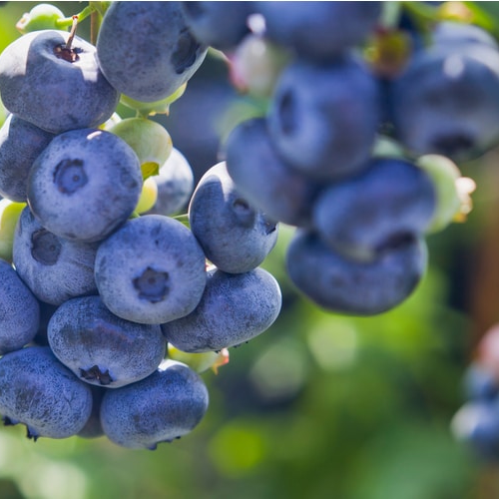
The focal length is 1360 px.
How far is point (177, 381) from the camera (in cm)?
22.3
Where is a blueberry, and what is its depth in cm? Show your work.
Position in the image: (354, 274)
Endpoints: (286, 270), (420, 277)
Apparent span = sqrt((420 - 286)^2 + (277 - 270)^2) = 134 px
Real span ≈ 1.7 cm
Distance = focal length * real span / apparent span = 1360 * 1.7 / 134 = 17.3 cm
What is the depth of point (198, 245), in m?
0.206
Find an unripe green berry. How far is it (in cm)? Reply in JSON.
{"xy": [445, 191], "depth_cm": 17.4}
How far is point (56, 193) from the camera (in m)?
0.201
